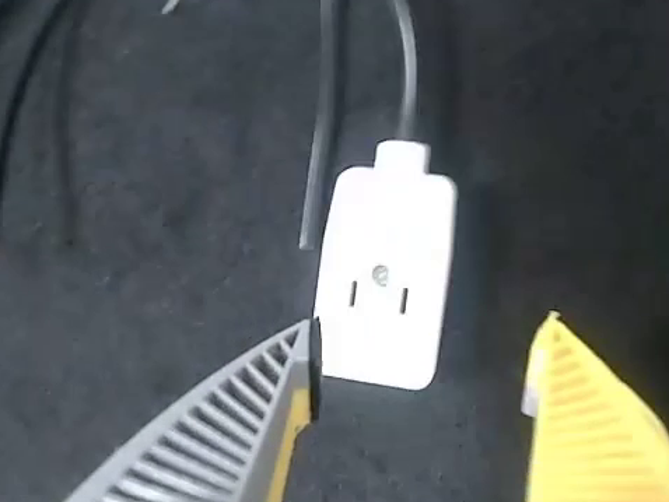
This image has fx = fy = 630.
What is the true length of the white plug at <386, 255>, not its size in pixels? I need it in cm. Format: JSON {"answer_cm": 5.3}
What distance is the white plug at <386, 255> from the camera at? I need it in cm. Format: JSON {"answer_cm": 13.7}
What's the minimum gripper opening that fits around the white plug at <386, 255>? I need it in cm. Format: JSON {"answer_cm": 2.8}
